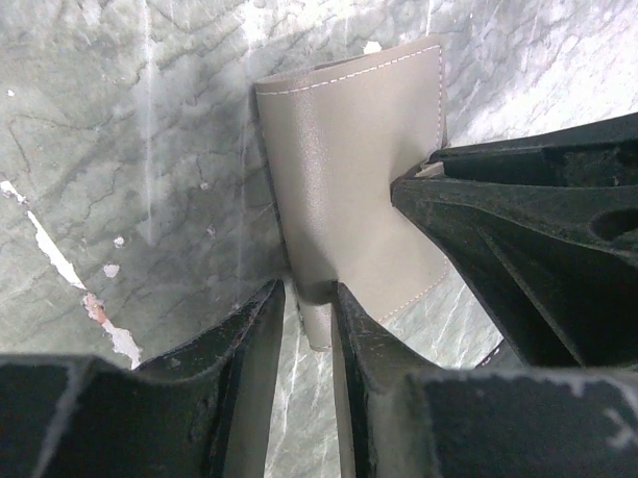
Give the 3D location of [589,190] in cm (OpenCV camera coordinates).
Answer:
(5.9, -1.1, 8.8)

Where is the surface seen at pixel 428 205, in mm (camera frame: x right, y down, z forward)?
(35, -11, 130)

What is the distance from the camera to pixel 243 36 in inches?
4.56

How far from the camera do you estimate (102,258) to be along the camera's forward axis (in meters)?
0.114

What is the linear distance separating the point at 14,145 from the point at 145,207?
1.30 inches

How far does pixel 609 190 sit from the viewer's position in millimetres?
84

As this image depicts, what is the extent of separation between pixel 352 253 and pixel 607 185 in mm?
79

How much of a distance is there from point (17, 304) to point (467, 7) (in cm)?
18.6

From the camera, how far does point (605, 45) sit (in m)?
0.240

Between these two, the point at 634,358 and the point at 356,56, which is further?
the point at 356,56

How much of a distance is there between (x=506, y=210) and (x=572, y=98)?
18.7 centimetres

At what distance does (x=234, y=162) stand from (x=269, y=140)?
0.014 meters

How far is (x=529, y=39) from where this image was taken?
194 millimetres

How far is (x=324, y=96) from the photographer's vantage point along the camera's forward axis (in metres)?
0.119

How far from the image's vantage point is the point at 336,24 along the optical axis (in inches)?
5.18

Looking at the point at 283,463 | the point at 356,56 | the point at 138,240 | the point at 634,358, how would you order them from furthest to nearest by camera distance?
1. the point at 283,463
2. the point at 356,56
3. the point at 138,240
4. the point at 634,358

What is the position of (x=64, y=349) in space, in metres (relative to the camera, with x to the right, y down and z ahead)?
(-0.073, 0.032, 0.116)

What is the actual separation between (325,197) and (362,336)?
0.176 feet

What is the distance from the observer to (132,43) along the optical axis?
0.101 metres

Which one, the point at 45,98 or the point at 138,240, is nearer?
the point at 45,98

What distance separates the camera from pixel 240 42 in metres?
0.116

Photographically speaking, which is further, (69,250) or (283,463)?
(283,463)

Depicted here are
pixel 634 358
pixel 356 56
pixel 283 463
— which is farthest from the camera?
pixel 283 463
